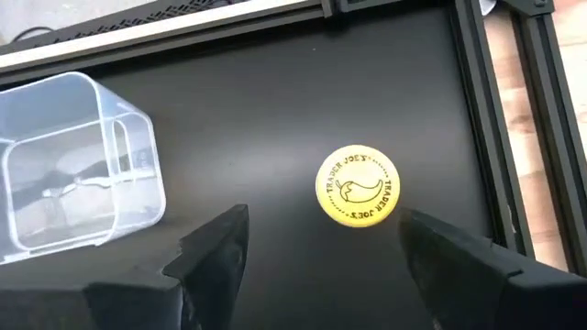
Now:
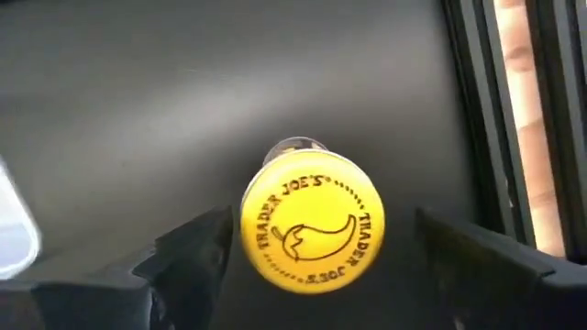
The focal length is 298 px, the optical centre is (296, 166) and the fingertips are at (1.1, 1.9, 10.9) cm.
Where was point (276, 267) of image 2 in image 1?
[334, 204]
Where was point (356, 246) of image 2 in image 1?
[381, 198]
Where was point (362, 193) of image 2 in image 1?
[388, 168]
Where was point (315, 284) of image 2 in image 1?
[355, 219]
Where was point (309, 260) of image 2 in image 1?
[353, 202]
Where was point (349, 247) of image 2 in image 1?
[377, 199]
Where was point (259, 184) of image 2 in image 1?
[331, 159]
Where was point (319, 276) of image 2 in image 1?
[358, 214]
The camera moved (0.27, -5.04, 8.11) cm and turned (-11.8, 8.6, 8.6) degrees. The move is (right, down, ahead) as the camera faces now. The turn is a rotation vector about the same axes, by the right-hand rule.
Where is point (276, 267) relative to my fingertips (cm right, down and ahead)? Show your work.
Same point in image 1: (334, 204)
Lens distortion: small
Corrected for the turn = (334, 204) rotated by (11.8, -8.6, -8.6) degrees = (290, 140)
Shift in y = 140 - 267 = -127 px
Pixels from centre = 140 - 166 = -26 px
Depth = (focal length * move down - pixels from centre * move ahead) / shift = (298 * (-5.04) - (-26) * 8.11) / (-127) = (-1501.92 - (-210.86)) / (-127) = -1291.06 / (-127) = 10.2 cm
Right of the camera = (x - centre x) * depth / focal length = (276 - 296) * 10.2 / 298 = -0.7 cm
Down from the camera = (y - centre y) * depth / focal length = (267 - 166) * 10.2 / 298 = 3.5 cm
Offset = (right, down, depth) - fingertips = (-0.7, 3.5, 10.2) - (1.1, 1.9, 10.9) = (-1.8, 1.6, -0.7) cm
Is that point where the fingertips would close? maybe
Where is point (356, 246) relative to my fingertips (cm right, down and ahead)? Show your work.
Same point in image 1: (381, 198)
Lens distortion: small
Corrected for the turn = (381, 198) rotated by (11.8, -8.6, -8.6) degrees = (334, 127)
Shift in y = 127 - 246 = -119 px
Pixels from centre = 127 - 166 = -39 px
Depth = (focal length * move down - pixels from centre * move ahead) / shift = (298 * (-5.04) - (-39) * 8.11) / (-119) = (-1501.92 - (-316.29)) / (-119) = -1185.63 / (-119) = 10.0 cm
Right of the camera = (x - centre x) * depth / focal length = (356 - 296) * 10.0 / 298 = 2.0 cm
Down from the camera = (y - centre y) * depth / focal length = (246 - 166) * 10.0 / 298 = 2.7 cm
Offset = (right, down, depth) - fingertips = (2.0, 2.7, 10.0) - (1.1, 1.9, 10.9) = (0.9, 0.8, -0.9) cm
Is that point where the fingertips would close? yes
